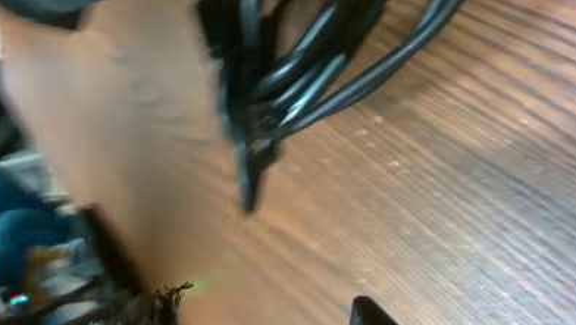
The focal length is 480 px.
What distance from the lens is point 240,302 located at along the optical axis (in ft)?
1.055

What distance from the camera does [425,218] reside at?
0.196 metres

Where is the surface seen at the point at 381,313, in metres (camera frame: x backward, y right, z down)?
(-0.085, 0.016, 0.026)

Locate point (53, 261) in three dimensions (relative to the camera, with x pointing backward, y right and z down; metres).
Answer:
(-1.829, -0.919, 0.385)

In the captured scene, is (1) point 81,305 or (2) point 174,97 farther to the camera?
(1) point 81,305

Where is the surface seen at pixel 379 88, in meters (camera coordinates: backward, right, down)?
(-0.198, 0.038, -0.030)

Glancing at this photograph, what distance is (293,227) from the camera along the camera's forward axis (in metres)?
0.261

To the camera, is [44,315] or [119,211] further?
[119,211]

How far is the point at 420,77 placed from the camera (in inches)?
7.18

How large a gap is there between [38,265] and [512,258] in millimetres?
1952

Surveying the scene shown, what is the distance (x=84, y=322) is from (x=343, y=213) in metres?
0.281

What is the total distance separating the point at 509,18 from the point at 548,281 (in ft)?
0.289

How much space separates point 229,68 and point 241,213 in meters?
0.128

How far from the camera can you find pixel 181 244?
0.372 metres

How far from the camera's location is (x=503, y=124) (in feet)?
0.536

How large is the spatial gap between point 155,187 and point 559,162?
0.304 meters

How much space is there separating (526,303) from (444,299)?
0.033 metres

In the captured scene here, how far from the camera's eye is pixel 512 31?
15.4cm

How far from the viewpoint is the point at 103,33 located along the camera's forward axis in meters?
0.403

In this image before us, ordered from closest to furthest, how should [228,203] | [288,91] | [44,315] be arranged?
[288,91] < [228,203] < [44,315]

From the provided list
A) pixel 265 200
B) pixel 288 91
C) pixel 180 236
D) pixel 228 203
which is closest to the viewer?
pixel 288 91

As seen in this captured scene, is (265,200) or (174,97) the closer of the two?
(265,200)

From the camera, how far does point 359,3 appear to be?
0.177 m
